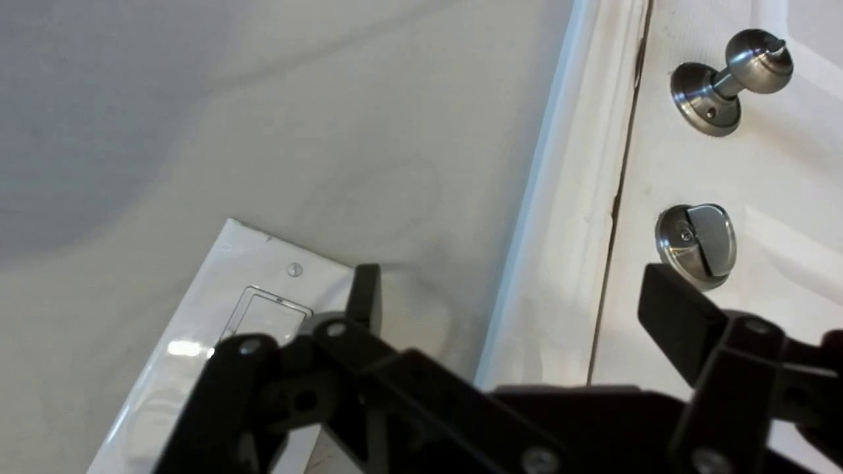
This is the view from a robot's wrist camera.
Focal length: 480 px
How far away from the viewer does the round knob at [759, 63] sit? About 361 millimetres from the camera.
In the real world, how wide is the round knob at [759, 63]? I'd put it at 51 millimetres.
